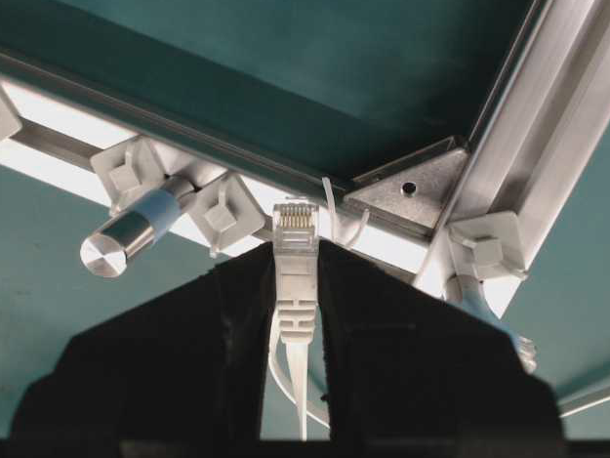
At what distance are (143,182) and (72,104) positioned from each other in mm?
34

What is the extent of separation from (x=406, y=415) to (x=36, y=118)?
174 millimetres

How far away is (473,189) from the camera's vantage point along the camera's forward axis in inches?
7.25

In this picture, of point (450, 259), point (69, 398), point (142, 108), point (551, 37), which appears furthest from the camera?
point (142, 108)

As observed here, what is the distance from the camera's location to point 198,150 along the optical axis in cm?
19.8

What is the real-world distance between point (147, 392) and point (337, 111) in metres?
0.157

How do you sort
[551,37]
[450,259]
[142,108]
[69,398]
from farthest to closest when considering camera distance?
[142,108] > [450,259] > [551,37] > [69,398]

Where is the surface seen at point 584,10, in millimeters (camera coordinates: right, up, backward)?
(73, 57, -167)

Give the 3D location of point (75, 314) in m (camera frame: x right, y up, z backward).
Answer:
(-0.094, -0.035, -0.260)

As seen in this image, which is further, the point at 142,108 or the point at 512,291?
the point at 142,108

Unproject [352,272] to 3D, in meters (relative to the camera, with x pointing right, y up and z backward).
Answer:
(0.009, -0.008, -0.118)

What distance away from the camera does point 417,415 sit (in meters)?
0.070

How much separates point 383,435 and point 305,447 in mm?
11

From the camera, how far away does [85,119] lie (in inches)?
7.85

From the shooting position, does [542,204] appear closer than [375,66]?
Yes

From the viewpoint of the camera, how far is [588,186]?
20.9 centimetres

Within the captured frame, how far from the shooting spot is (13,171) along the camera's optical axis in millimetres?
245

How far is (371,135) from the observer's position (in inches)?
8.52

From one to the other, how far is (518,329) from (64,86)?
0.178 metres

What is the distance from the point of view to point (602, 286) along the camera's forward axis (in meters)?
0.219

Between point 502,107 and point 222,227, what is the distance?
0.295 ft

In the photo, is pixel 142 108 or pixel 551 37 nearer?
pixel 551 37

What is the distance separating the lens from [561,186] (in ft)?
0.597
